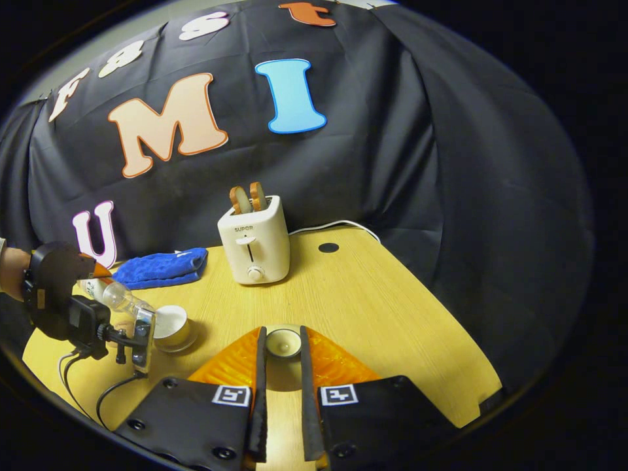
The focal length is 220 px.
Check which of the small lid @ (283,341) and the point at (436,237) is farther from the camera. The point at (436,237)
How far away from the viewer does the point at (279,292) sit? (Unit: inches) Approximately 15.8in
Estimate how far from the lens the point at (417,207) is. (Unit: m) Approximately 0.641m
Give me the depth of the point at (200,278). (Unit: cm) Approximately 47.4cm
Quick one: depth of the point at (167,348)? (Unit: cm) Approximately 22.4cm
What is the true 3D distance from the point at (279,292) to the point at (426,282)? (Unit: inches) Approximately 24.6in
